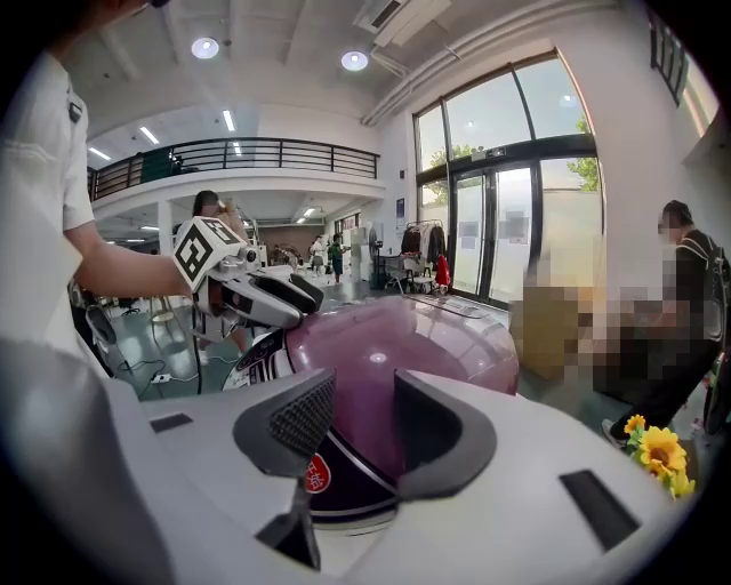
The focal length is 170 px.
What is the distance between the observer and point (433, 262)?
317.5 centimetres

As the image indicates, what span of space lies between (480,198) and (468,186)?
33.2cm

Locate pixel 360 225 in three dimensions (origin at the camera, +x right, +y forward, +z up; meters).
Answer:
(-0.181, 5.975, 2.165)

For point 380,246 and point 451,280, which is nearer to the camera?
point 451,280

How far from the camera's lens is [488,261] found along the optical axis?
2.679 metres

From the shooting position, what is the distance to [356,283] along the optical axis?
16.378 ft

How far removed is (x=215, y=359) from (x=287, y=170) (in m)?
3.827

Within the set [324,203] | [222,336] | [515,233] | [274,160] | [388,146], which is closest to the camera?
[222,336]

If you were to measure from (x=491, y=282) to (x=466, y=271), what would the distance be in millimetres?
543

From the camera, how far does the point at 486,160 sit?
2.220 meters

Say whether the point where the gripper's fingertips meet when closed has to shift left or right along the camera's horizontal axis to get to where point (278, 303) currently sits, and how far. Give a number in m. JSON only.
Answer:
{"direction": "left", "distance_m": 0.088}

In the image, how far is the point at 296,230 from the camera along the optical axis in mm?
6733

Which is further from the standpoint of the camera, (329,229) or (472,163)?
(329,229)

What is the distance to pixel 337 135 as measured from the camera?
3.732 metres

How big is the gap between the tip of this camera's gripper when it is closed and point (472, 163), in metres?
3.794

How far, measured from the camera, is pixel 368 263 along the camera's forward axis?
4988 mm

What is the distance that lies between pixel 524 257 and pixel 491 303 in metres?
0.992

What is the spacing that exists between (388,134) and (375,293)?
4.332 meters

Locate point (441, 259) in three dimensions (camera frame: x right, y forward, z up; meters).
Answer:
(1.443, 3.116, 0.503)

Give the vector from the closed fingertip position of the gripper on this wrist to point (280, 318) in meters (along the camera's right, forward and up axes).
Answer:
(-0.082, 0.064, 0.019)

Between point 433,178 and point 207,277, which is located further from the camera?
point 433,178

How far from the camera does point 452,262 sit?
3315 mm

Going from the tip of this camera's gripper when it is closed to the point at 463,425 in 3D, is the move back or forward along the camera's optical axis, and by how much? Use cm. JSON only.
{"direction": "back", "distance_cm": 5.8}

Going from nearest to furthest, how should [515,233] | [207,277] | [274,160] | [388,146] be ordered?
[207,277] < [515,233] < [274,160] < [388,146]

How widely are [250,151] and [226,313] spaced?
15.972 feet

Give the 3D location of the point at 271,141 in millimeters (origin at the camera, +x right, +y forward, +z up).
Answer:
(-2207, 3050, 3408)

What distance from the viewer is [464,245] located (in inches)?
119.91
